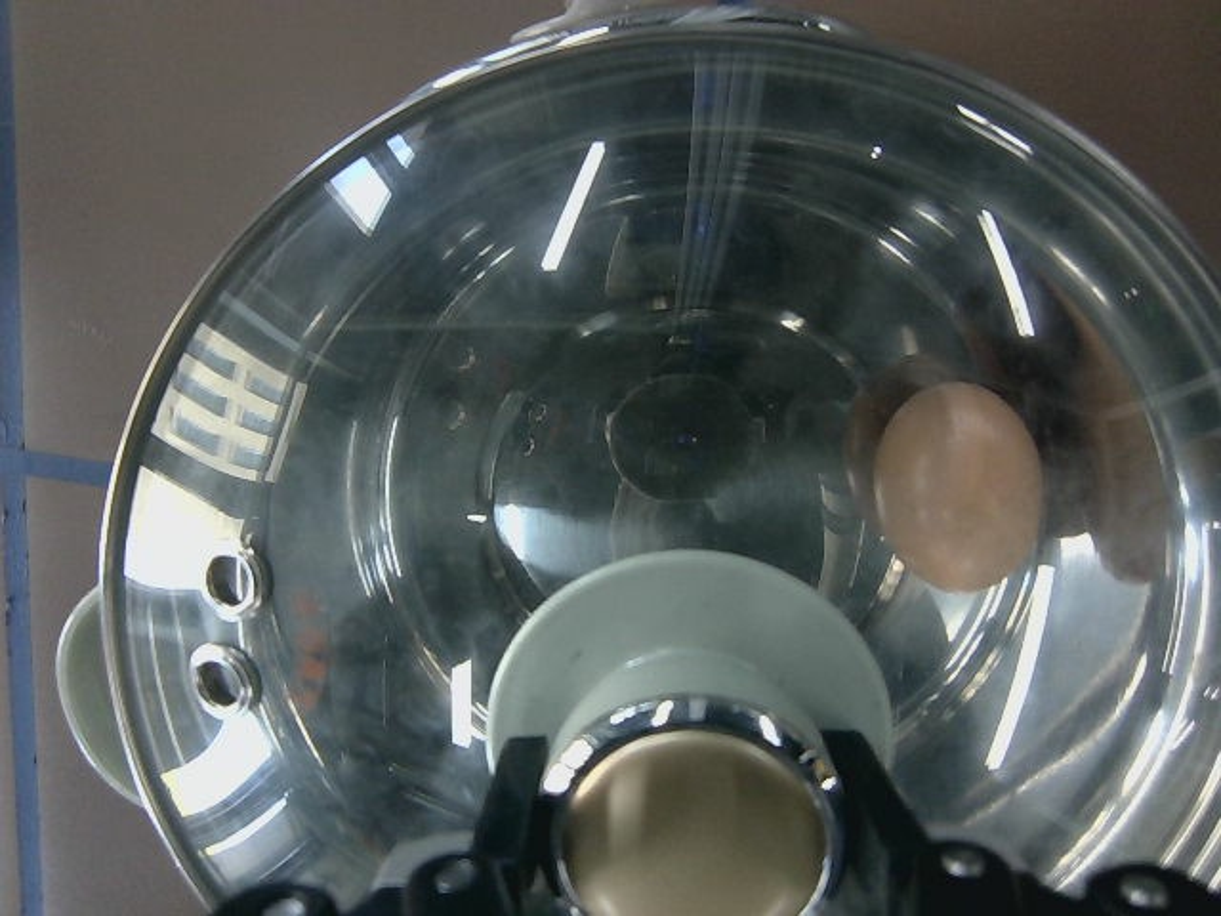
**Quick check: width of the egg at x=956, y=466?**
About 0.04 m

